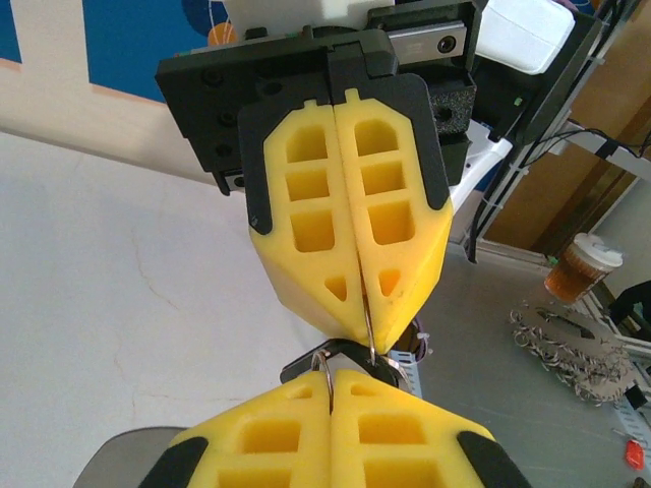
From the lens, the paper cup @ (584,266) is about 0.759 m away.
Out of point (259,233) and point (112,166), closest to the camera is point (259,233).
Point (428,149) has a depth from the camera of 0.101 m.
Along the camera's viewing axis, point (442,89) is 0.137 m out.
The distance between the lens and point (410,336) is 0.624 m.
